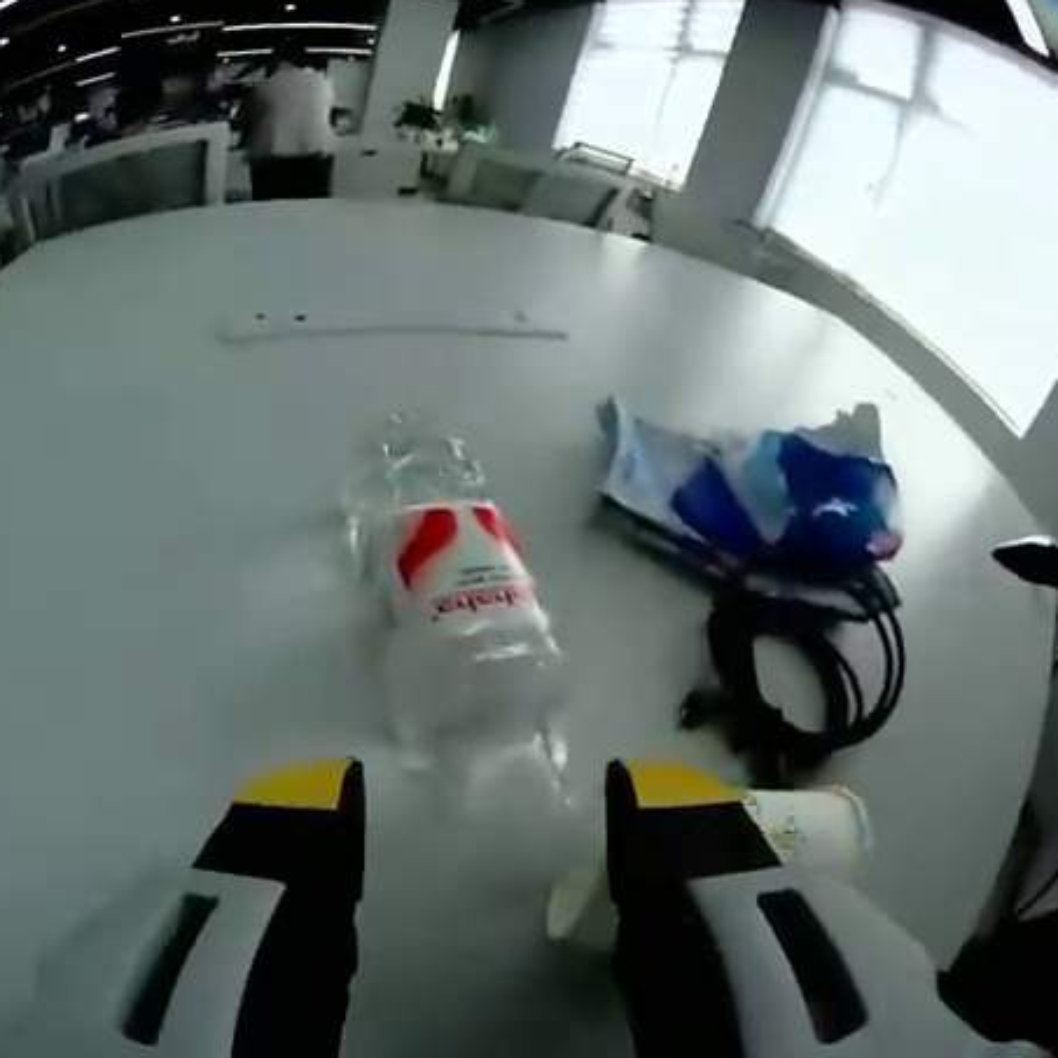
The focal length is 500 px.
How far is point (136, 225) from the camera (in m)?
0.59
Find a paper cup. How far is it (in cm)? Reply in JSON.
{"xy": [816, 830], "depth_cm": 10.9}
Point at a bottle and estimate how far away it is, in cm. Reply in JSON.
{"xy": [472, 662], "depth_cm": 14.5}
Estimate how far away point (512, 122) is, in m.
3.44
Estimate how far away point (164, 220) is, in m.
0.60
